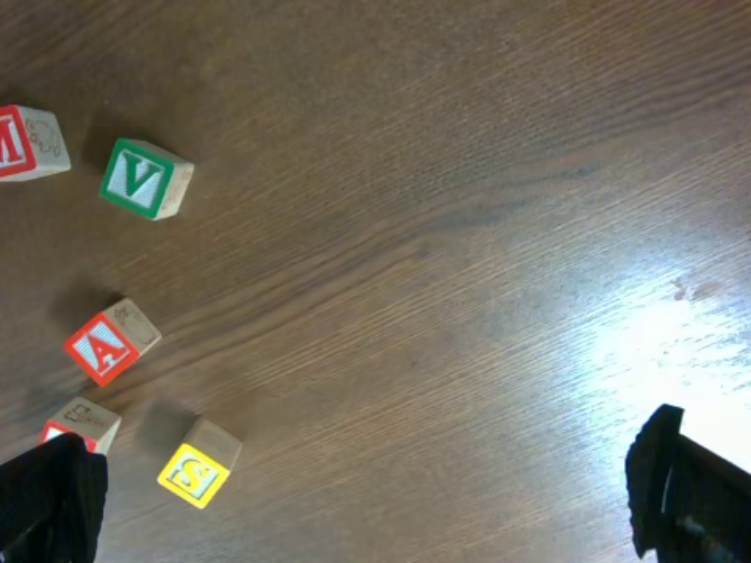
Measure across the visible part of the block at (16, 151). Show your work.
Real span ≈ 3.4 cm
Edges: (6, 107), (24, 180)
Span in the image = √((24 − 6)² + (180 − 107)²) = 75 px
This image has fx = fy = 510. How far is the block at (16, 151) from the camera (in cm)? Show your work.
Distance from the camera = focal length × real span ÷ span in the image = 510 × 3.4 ÷ 75 = 23.1 cm
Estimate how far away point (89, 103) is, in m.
0.263
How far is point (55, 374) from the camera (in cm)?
29.8
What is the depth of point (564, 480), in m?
0.302
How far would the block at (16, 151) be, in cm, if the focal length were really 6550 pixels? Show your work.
Distance from the camera = focal length × real span ÷ span in the image = 6550 × 3.4 ÷ 75 = 296.9 cm
